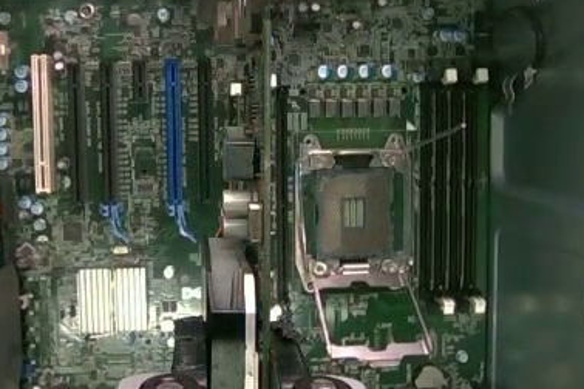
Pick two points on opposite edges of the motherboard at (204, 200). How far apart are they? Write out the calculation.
Actual size ≈ 31.1 cm
Edge pixels: (2, 222), (485, 171)
Size in pixels = √((485 − 2)² + (222 − 171)²) = 486 px
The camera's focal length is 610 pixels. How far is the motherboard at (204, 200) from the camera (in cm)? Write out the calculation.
Depth = focal length × actual size / size in pixels = 610 × 31.1 / 486 = 39.0 cm
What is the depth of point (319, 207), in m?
0.395
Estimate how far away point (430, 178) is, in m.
0.397
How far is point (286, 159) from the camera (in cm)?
39.3
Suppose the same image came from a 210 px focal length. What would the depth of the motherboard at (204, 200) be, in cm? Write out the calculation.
Depth = focal length × actual size / size in pixels = 210 × 31.1 / 486 = 13.4 cm
